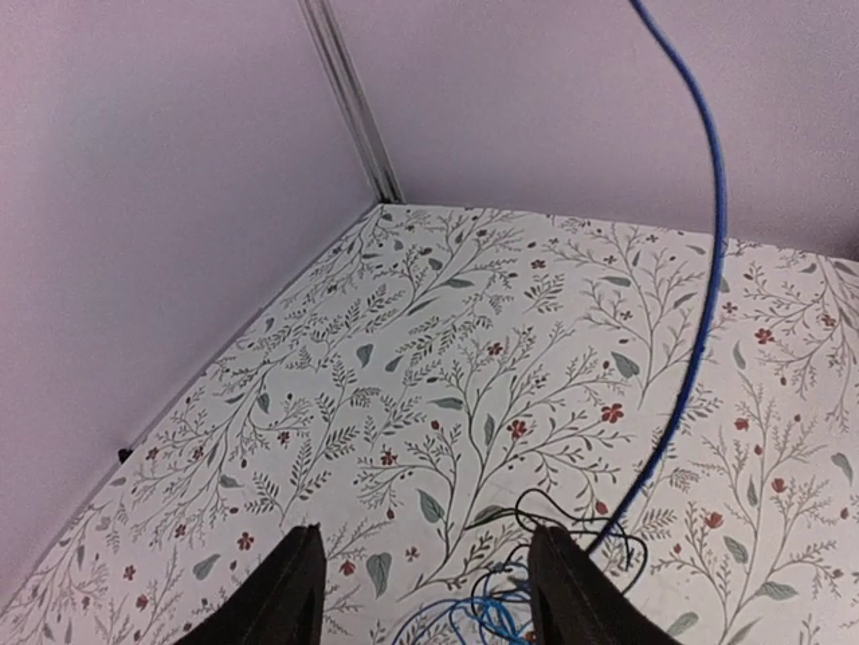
> What's the vertical misalignment between the gripper heading and the snarl at [498, 617], seen in the wrist cam? Answer in cm.
18.6 cm down
> How far is the snarl at [498, 617] in front of your fingers, counting only the direction they point? Answer in cm.
7.5 cm
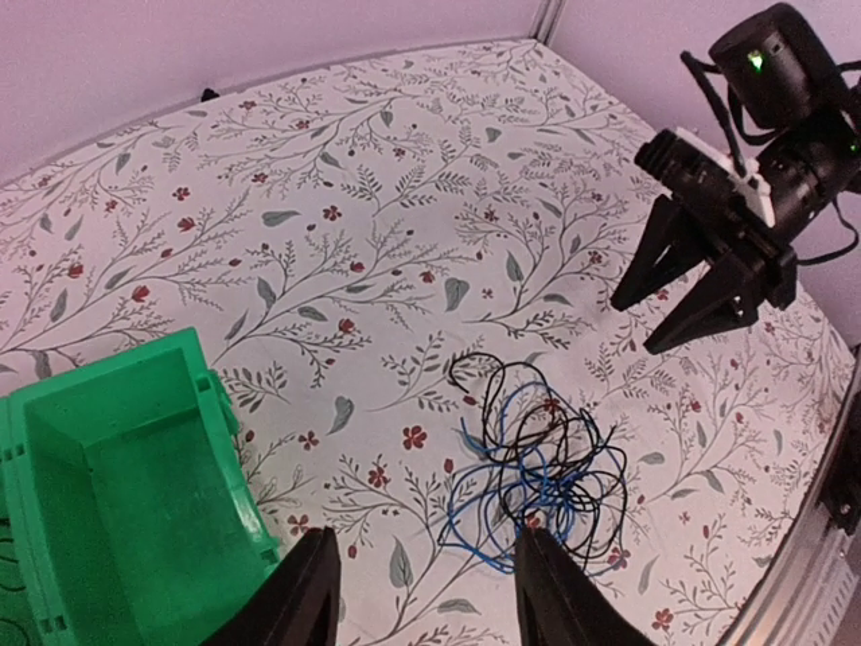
> How far is the green bin at [121, 459] in front of your fingers, counting only the direction they point? Answer in cm.
11.5 cm
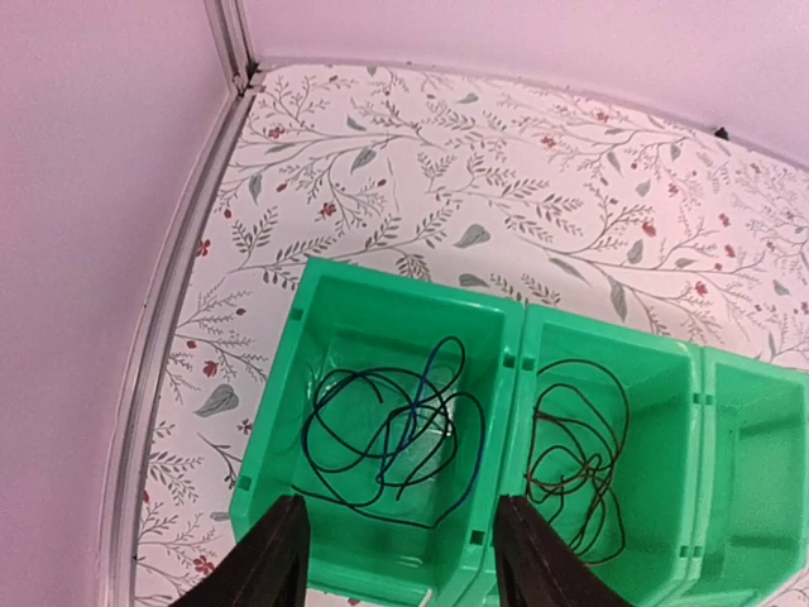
> How far is the rail at [166, 343] in front of your fingers, counting only the direction they point? Answer in cm.
18.8 cm
